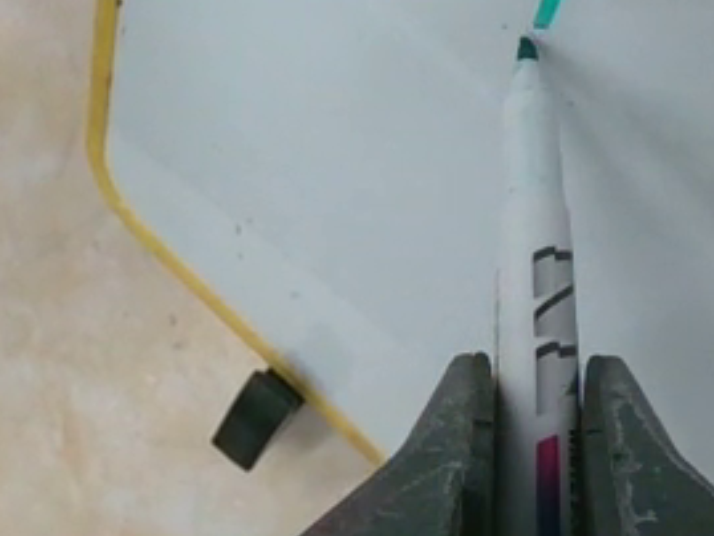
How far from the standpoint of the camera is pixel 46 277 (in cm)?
34.7

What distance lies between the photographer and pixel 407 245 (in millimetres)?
233

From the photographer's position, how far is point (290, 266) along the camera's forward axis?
0.267 m

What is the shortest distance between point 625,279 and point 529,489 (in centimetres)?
10.3

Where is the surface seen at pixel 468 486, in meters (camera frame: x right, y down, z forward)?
(0.010, 0.018, 0.096)

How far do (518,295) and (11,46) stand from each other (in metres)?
0.252

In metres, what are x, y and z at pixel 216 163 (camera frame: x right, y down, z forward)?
(-0.029, -0.023, 0.262)

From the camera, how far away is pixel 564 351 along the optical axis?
0.436 feet

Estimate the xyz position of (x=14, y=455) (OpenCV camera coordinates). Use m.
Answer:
(-0.093, 0.052, 0.348)

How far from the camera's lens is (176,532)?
1.099 ft

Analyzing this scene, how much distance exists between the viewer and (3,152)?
1.151 feet

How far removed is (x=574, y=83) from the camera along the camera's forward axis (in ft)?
0.578

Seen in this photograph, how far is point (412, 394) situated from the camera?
263 millimetres

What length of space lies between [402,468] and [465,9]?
10.0 centimetres

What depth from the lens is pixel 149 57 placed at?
0.837 ft

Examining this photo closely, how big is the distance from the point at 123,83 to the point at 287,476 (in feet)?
0.389
